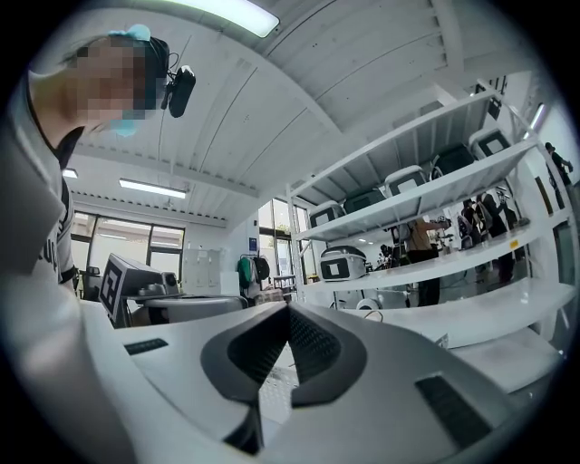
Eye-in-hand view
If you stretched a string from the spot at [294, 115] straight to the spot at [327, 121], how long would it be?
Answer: 0.40 m
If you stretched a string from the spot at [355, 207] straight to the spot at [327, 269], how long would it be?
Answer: 0.50 m
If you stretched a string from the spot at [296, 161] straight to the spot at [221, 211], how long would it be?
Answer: 2.31 m
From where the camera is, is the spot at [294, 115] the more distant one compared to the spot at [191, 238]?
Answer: No
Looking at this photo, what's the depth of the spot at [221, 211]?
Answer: 3.27 m
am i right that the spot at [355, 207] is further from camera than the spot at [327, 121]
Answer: No
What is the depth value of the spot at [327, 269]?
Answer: 0.97 m
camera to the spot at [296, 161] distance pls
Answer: 2.02 m
